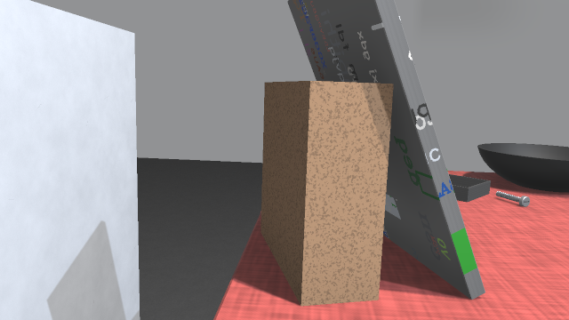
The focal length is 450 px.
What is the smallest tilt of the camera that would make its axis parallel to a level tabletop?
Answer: 9 deg
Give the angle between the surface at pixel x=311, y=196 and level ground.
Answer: 90 deg
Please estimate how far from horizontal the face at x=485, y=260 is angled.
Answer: 0 deg
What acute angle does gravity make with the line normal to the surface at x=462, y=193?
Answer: 89 deg
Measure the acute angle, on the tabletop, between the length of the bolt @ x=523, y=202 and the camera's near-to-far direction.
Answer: 21 deg
